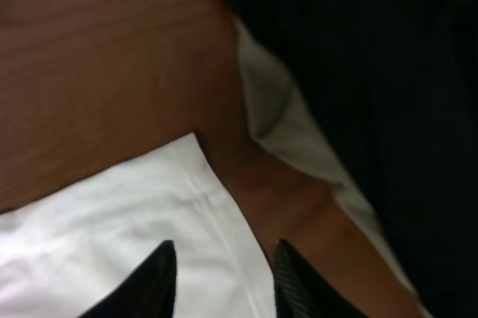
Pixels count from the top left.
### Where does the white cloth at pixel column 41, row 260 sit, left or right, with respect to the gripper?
left

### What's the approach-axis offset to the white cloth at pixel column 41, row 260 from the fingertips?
8.0 centimeters

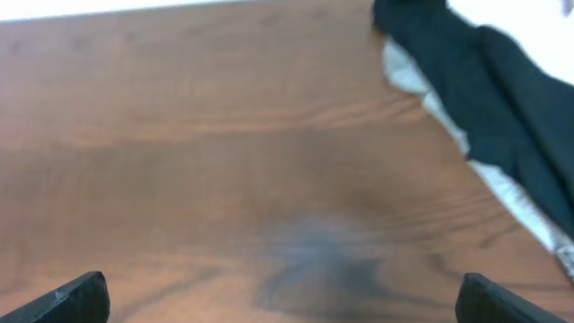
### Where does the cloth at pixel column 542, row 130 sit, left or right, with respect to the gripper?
right

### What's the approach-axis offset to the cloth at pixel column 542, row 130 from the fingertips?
28.1 centimeters

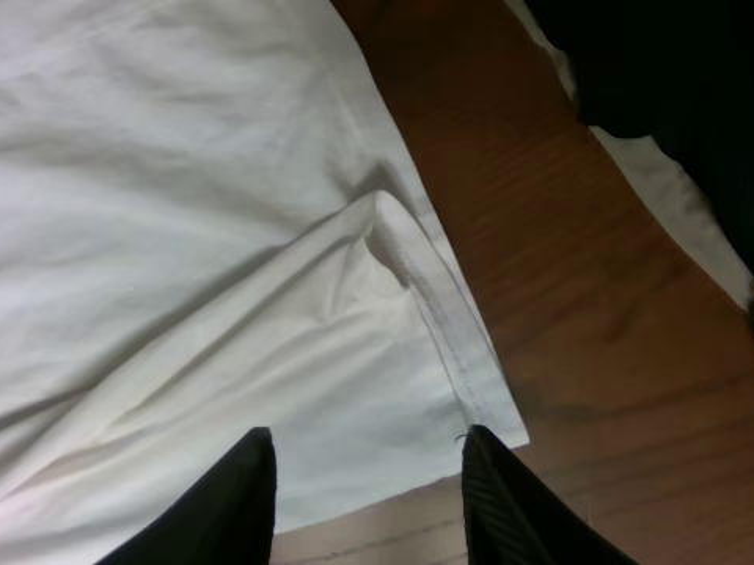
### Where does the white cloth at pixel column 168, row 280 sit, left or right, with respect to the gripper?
left

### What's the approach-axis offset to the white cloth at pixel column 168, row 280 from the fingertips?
15.6 centimeters

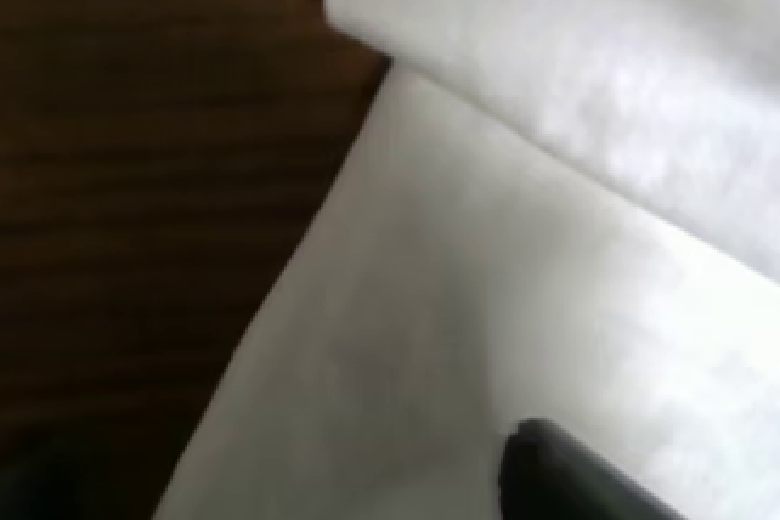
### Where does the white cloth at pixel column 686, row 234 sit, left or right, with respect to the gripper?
right

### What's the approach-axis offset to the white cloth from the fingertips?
2.9 centimeters

